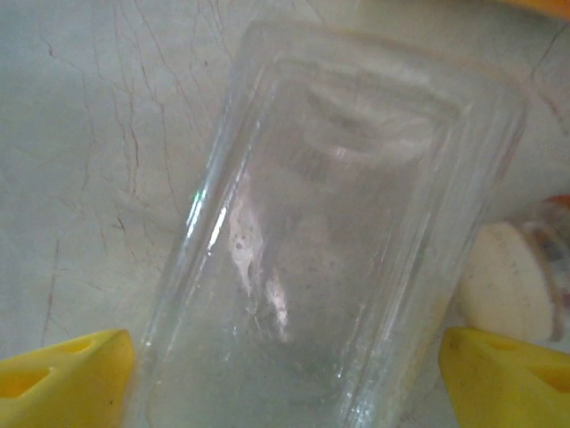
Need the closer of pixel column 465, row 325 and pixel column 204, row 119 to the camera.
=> pixel column 465, row 325
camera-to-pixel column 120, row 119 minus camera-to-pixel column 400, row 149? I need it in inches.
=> 0.8 inches
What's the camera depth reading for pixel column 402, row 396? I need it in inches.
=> 4.4 inches
